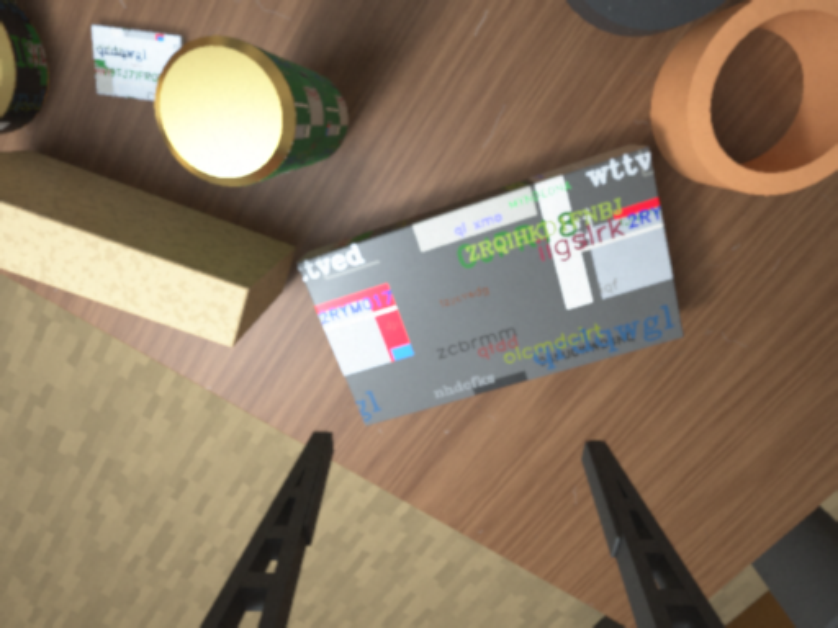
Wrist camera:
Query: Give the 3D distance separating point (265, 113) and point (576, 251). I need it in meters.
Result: 0.193
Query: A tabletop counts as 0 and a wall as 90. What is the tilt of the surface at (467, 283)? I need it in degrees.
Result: 0
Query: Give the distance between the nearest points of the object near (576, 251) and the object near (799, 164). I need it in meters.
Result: 0.015
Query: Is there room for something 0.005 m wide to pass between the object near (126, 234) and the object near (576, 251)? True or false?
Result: True.
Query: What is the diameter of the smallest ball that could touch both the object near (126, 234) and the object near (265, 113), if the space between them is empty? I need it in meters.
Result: 0.052
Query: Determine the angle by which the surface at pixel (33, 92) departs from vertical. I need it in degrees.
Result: 0
